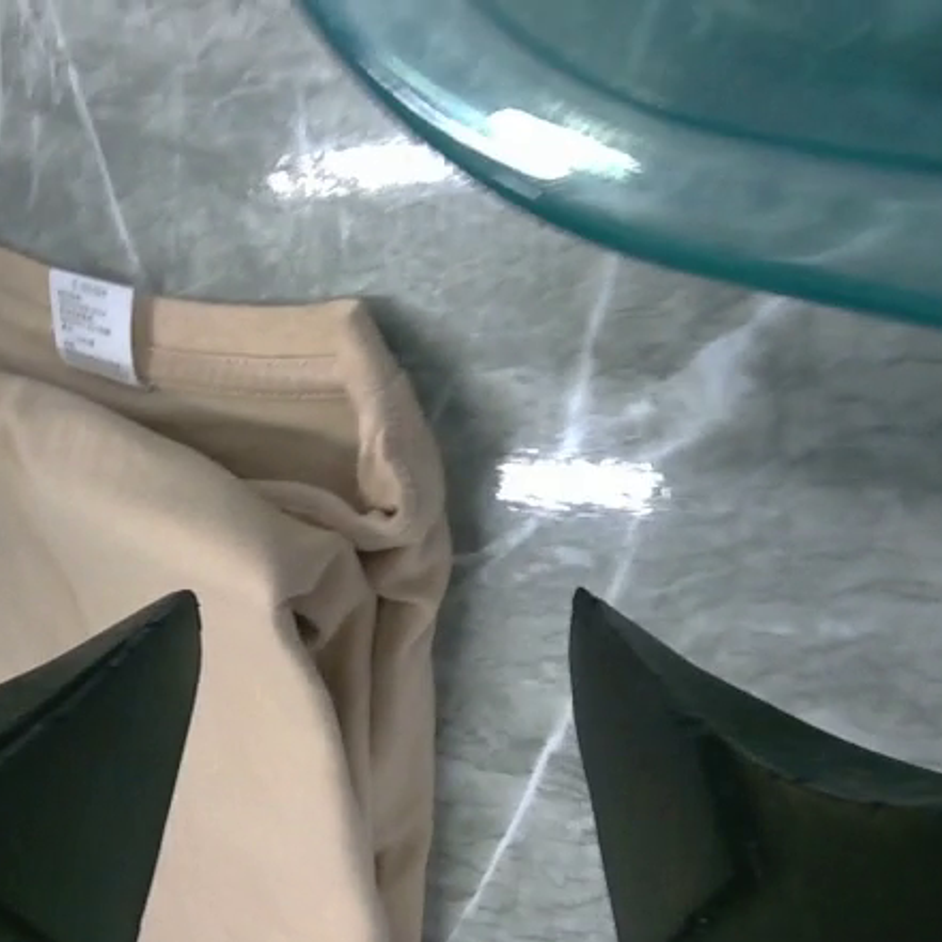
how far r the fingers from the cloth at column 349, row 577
I'd put it at 4.3 cm.
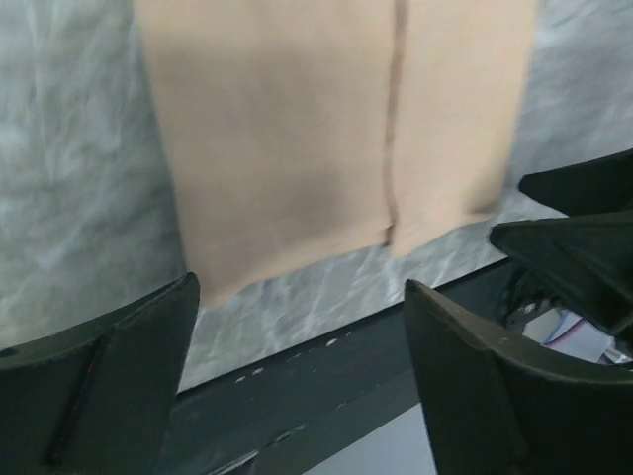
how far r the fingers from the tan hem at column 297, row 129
I'd put it at 7.7 cm.
